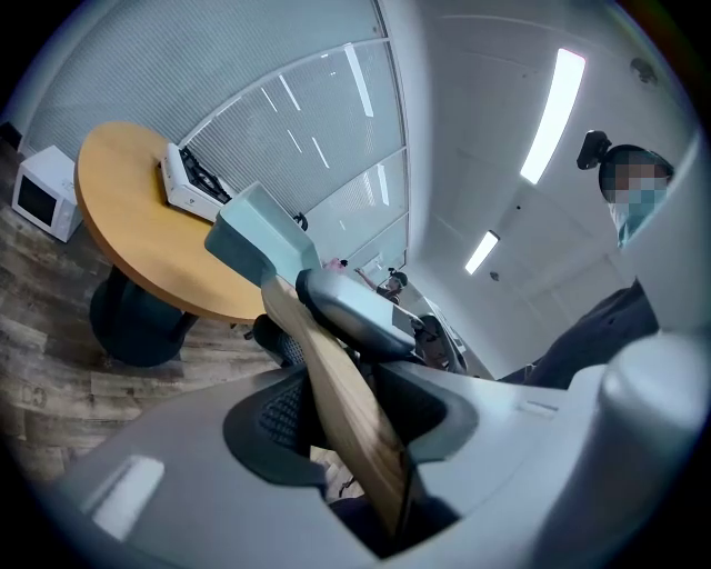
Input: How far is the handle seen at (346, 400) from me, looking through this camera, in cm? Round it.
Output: 7
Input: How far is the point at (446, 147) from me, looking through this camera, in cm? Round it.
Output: 172
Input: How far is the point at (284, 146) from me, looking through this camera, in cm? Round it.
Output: 94
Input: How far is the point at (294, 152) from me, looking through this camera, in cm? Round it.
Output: 102
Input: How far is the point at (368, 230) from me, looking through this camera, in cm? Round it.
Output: 220
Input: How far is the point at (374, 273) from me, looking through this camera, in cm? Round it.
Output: 333
